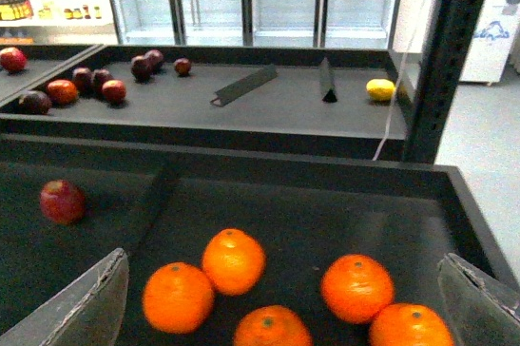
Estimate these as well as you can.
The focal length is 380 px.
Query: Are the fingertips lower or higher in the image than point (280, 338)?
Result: higher
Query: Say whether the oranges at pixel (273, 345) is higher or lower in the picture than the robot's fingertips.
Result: lower
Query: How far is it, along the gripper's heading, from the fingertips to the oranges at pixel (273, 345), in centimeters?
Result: 19.4 cm
